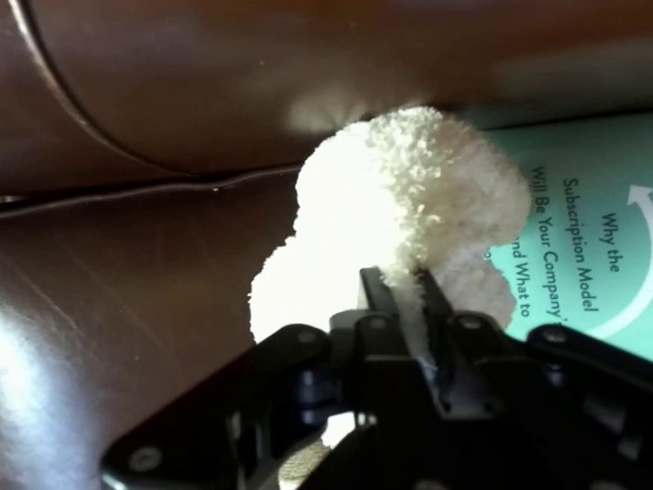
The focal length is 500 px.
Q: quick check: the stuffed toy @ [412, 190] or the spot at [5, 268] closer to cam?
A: stuffed toy @ [412, 190]
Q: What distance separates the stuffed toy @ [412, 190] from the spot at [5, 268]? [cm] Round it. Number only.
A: 31
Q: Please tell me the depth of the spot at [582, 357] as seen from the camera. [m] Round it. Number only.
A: 0.11
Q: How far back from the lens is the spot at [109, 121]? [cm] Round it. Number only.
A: 18
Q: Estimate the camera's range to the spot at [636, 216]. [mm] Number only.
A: 283
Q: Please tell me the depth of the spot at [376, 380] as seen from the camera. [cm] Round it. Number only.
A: 10
